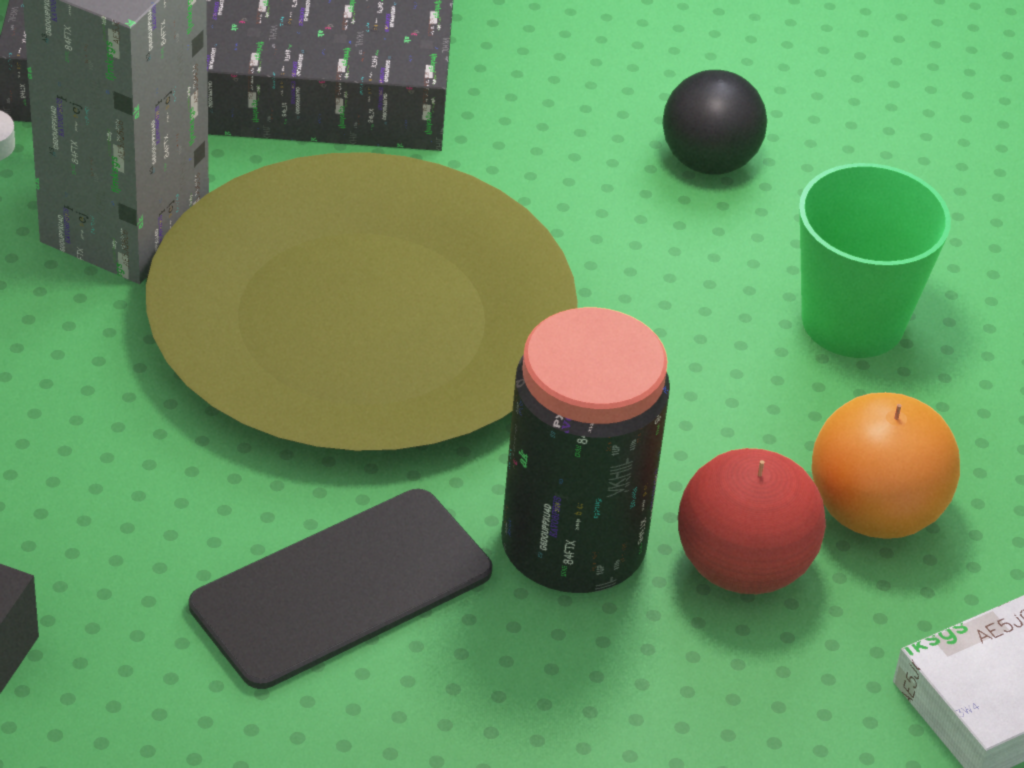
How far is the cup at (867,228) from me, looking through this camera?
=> The cup at (867,228) sits about 1.77 m away.
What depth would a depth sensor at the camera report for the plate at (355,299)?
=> Maybe 1.76 m.
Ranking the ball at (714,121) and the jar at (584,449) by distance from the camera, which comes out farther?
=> It would be the ball.
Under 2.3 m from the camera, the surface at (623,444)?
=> Yes
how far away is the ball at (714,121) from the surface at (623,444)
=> Just about 0.36 m.
